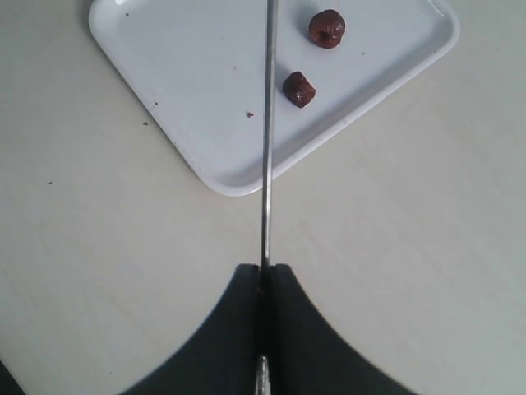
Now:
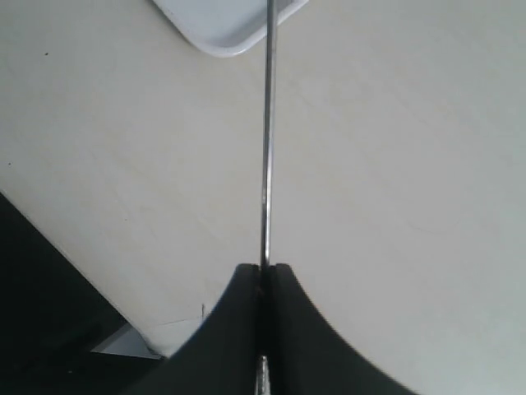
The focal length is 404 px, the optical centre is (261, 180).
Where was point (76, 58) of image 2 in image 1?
[79, 189]
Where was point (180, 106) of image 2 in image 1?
[181, 246]
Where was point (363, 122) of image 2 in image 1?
[374, 274]
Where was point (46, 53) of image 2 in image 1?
[48, 183]
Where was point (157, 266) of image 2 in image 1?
out of view
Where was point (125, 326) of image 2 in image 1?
out of view
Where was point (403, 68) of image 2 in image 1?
[417, 218]
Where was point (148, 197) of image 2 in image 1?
[134, 349]
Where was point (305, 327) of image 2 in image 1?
on the gripper
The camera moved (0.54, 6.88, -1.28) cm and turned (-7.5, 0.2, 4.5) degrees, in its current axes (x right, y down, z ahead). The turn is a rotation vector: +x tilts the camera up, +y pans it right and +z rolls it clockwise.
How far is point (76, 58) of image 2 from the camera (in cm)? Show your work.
In image 1: (79, 189)
Lens distortion: small
With the camera's turn undone = (79, 189) rotated by (7.5, -0.2, -4.5) degrees = (76, 150)
Parallax in y = 150 - 58 = 92 px
Pixels from centre = 150 - 180 = -30 px
Depth = (focal length * move down - pixels from centre * move ahead) / parallax = (404 * 6.88 - (-30) * (-1.28)) / 92 = (2779.52 - 38.4) / 92 = 2741.12 / 92 = 29.8 cm
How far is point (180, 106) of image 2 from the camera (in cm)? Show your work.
In image 1: (181, 246)
Lens distortion: small
With the camera's turn undone = (181, 246) rotated by (7.5, -0.2, -4.5) degrees = (184, 199)
Parallax in y = 199 - 106 = 93 px
Pixels from centre = 199 - 180 = 19 px
Depth = (focal length * move down - pixels from centre * move ahead) / parallax = (404 * 6.88 - 19 * (-1.28)) / 93 = (2779.52 - (-24.32)) / 93 = 2803.84 / 93 = 30.1 cm
